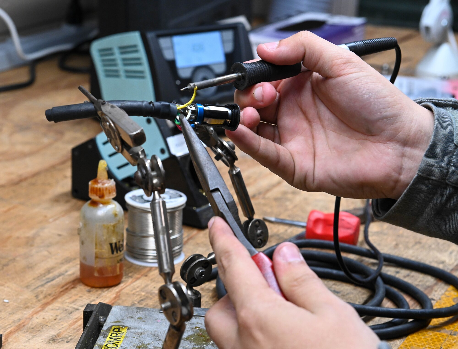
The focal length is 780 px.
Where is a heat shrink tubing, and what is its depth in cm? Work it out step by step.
Position in the image: (123, 105)
Edges: (45, 112), (176, 108)
Apparent size = √((176 - 45)² + (112 - 108)²) = 131 px
Physical size ≈ 10.1 cm
Depth = focal length · physical size / apparent size = 780 · 10.1 / 131 = 60.1 cm
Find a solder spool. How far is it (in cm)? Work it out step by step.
Position in the image: (145, 229)
Edges: (140, 264), (165, 189)
Apparent size = √((165 - 140)² + (264 - 189)²) = 79 px
Physical size ≈ 8.4 cm
Depth = focal length · physical size / apparent size = 780 · 8.4 / 79 = 82.9 cm
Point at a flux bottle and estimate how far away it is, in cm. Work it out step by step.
Position in the image: (101, 233)
Edges: (101, 286), (102, 160)
Apparent size = √((102 - 101)² + (286 - 160)²) = 126 px
Physical size ≈ 12.4 cm
Depth = focal length · physical size / apparent size = 780 · 12.4 / 126 = 76.8 cm
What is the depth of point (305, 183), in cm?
74.3
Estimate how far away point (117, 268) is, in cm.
77.8
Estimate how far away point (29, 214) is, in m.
0.918
